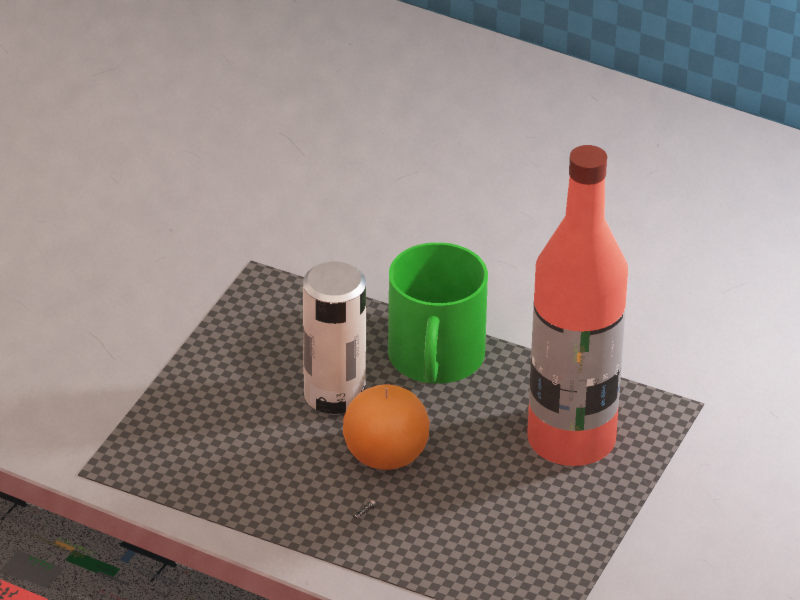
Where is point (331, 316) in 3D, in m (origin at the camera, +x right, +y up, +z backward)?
(-0.057, -0.014, -2.763)

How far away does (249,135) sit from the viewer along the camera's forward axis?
3.145 metres

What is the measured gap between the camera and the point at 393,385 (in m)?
2.778

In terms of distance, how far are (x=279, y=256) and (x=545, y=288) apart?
0.392 meters

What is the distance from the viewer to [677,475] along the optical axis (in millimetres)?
2789

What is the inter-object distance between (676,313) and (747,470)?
0.210m

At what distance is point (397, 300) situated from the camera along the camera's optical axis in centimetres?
283.6

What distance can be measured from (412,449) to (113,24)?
72.2 cm

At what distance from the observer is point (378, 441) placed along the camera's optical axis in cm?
274.5

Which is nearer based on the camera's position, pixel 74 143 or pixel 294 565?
pixel 294 565

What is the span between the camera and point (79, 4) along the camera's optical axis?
3.307m

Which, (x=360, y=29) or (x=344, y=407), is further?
(x=360, y=29)

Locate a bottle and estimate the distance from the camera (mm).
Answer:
[578,325], 2694 mm

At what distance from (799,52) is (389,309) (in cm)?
52.2

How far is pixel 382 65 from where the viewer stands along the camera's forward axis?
323.3cm

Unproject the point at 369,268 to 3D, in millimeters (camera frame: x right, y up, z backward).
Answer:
(-28, 29, -2995)

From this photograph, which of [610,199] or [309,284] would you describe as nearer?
[309,284]

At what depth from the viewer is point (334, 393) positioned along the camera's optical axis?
9.247ft
